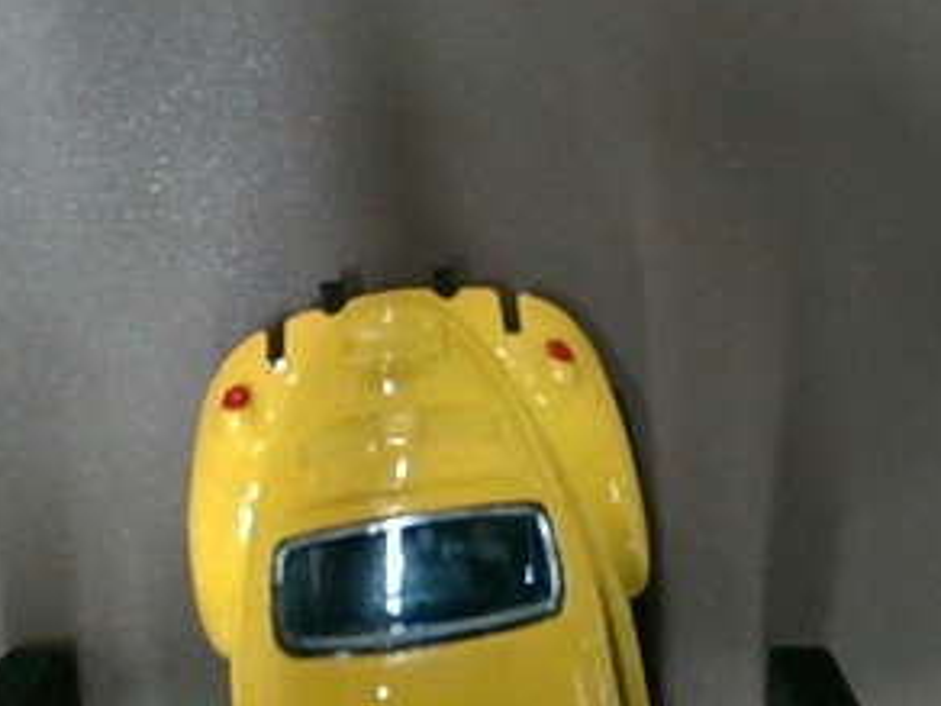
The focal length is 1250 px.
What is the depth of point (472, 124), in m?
0.132
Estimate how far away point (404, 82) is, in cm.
13.1
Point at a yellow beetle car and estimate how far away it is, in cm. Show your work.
Pixel: (414, 491)
Edges: (227, 659), (630, 613)
Size in pixels = √((630 - 227)² + (659 - 613)²) = 406 px
True size ≈ 3.8 cm
Depth = focal length · true size / size in pixels = 1250 · 3.8 / 406 = 11.7 cm
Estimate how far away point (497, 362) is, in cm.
12.2
